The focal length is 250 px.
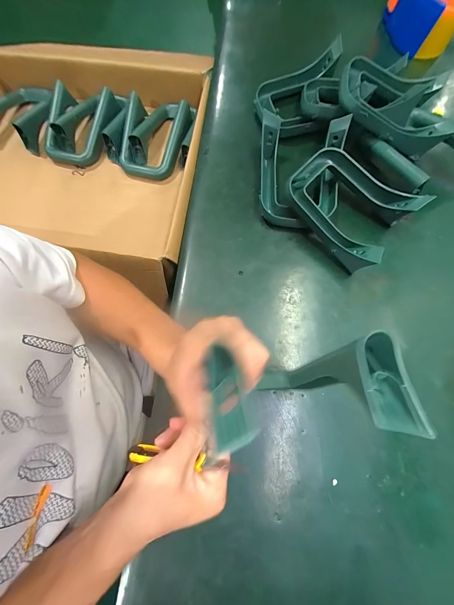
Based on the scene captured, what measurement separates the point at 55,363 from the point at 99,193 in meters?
0.373

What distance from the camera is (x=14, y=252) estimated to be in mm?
223

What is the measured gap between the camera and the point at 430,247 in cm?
37.3

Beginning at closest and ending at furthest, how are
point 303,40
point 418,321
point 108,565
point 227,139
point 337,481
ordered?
point 108,565 → point 337,481 → point 418,321 → point 227,139 → point 303,40

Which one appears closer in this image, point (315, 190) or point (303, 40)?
point (315, 190)

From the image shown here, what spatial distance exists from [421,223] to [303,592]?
0.493 m

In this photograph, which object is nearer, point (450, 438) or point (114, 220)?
point (450, 438)

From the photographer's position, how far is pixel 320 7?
21.56 inches

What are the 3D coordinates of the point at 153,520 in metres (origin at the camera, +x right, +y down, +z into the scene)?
(-0.057, 0.170, 0.196)

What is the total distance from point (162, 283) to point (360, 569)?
42.7 cm

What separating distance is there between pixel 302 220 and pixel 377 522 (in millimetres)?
374

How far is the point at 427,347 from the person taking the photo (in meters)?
0.330

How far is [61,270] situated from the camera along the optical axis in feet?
0.881

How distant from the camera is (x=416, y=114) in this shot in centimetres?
38.9

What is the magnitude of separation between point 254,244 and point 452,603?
450mm

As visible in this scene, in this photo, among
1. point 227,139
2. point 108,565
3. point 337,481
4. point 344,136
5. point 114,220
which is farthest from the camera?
point 114,220

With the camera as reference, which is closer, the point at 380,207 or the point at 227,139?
the point at 380,207

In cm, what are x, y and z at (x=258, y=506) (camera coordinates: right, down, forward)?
(3.5, 23.3, 28.6)

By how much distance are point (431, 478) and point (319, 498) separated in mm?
127

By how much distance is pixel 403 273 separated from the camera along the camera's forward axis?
14.18 inches

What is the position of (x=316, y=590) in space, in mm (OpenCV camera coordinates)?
(92, 299, 260)

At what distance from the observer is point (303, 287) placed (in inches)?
13.99

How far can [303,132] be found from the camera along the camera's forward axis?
42.1 centimetres
